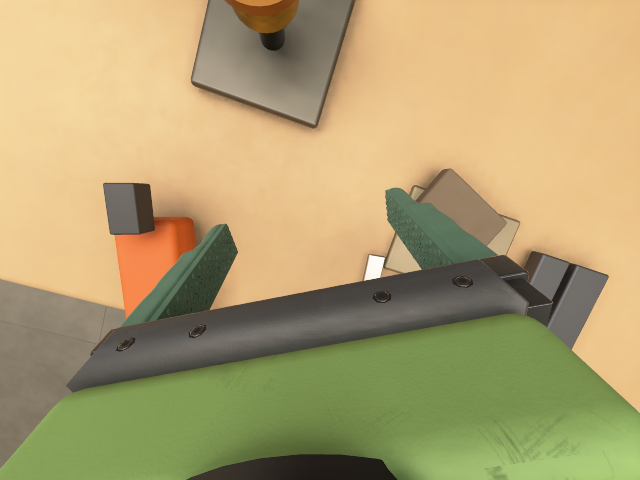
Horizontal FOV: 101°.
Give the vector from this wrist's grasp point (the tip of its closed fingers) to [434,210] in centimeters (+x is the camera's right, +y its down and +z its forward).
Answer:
(6.6, -0.2, -5.3)

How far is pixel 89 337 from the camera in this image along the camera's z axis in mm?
1093

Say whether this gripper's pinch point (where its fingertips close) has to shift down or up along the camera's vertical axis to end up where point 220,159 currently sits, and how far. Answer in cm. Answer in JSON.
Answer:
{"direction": "up", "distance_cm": 8.0}

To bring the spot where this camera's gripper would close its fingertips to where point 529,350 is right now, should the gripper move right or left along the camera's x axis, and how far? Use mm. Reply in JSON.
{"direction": "right", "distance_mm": 46}

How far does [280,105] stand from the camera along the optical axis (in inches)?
11.05

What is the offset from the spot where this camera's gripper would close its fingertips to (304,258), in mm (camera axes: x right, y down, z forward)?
(-11, 36, 143)

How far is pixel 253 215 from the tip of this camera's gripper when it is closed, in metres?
0.149

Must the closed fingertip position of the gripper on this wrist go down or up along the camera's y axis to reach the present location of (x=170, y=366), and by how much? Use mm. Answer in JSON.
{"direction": "down", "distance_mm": 42}

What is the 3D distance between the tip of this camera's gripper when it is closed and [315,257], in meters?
0.148

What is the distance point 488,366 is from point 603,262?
18.58 inches

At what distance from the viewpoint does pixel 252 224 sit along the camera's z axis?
1.037ft

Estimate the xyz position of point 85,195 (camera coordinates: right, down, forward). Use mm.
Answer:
(-266, -50, 298)

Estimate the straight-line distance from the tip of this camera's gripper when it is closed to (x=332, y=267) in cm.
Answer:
15.7

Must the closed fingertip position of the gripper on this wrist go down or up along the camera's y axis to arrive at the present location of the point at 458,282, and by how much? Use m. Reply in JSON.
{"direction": "down", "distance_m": 0.023}

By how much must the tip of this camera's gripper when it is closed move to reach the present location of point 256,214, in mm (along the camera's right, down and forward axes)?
(-68, -18, 129)

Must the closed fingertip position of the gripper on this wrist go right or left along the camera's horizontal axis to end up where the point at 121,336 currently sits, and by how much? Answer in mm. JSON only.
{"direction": "left", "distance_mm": 49}

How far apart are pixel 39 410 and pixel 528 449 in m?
1.805

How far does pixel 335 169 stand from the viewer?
311 mm

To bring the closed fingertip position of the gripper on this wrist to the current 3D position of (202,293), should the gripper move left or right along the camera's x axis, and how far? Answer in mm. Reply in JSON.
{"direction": "left", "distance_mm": 52}

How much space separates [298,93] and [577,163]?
1.163 feet
